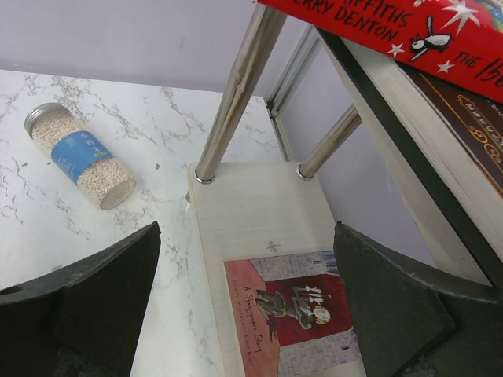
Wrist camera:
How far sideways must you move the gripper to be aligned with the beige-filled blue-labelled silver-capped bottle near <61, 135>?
left 233 mm
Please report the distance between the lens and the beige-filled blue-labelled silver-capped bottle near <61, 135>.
382 mm
